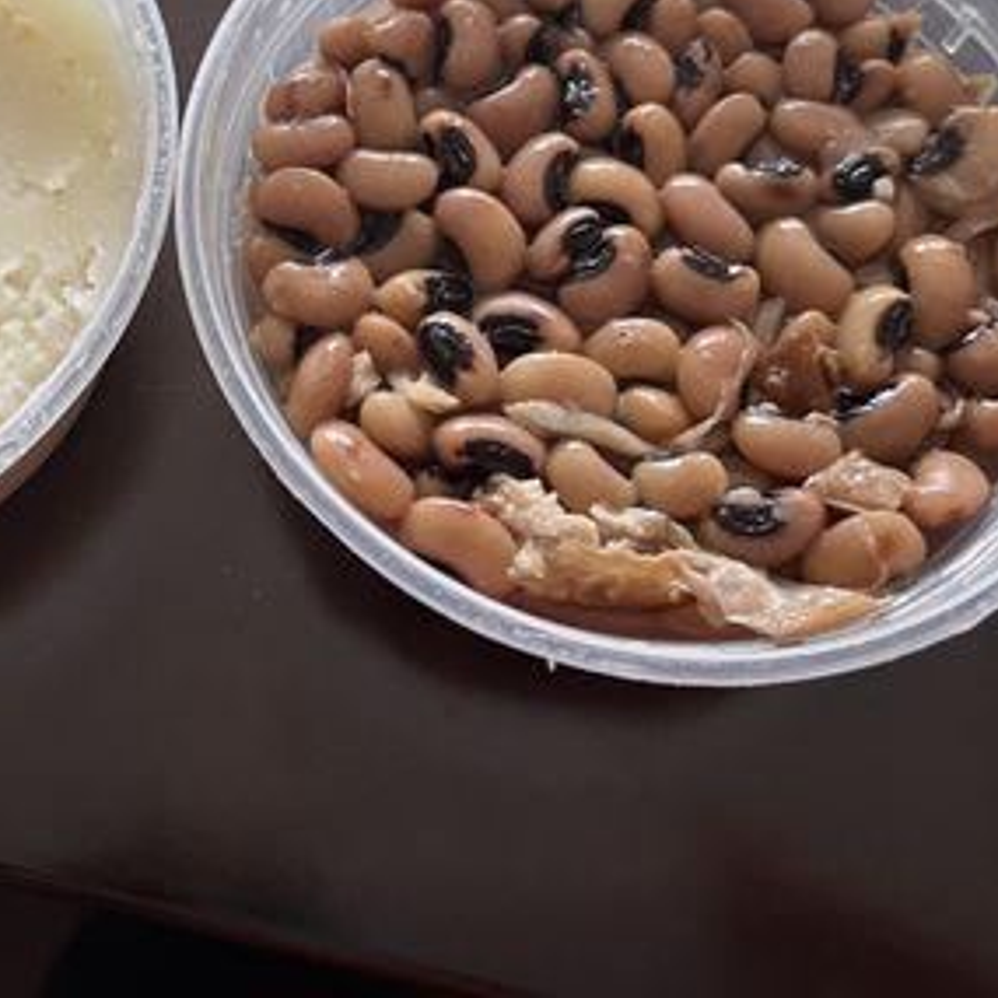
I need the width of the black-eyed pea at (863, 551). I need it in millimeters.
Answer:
9
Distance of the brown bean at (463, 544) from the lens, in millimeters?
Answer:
327
